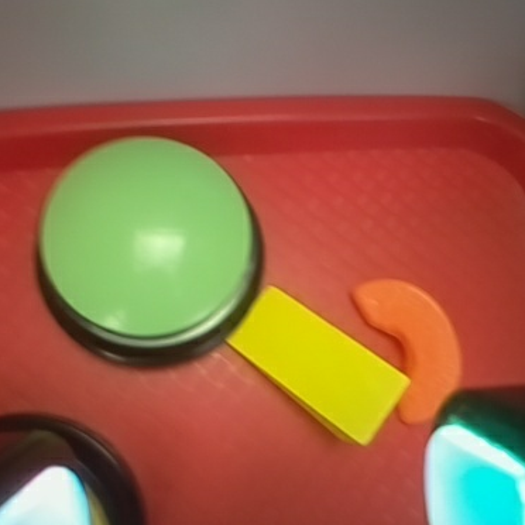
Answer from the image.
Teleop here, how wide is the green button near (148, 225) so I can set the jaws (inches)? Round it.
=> approximately 3 inches
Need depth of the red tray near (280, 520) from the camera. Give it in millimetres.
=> approximately 174 millimetres
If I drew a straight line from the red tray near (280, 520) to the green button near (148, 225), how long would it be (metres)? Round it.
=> approximately 0.12 metres
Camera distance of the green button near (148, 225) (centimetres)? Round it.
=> approximately 15 centimetres
